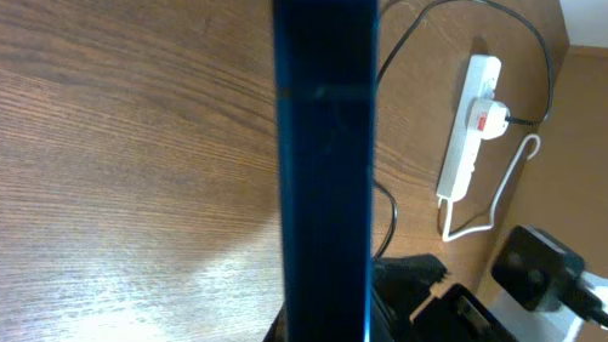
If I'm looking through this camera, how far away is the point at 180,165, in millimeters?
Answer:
263 millimeters.
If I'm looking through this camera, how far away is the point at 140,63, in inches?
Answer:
9 inches.
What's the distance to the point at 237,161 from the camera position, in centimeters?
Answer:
29 centimeters.
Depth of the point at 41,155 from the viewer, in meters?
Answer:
0.21 meters.
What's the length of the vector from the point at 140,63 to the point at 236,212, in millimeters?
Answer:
130 millimeters.
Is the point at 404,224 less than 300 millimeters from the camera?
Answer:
No.
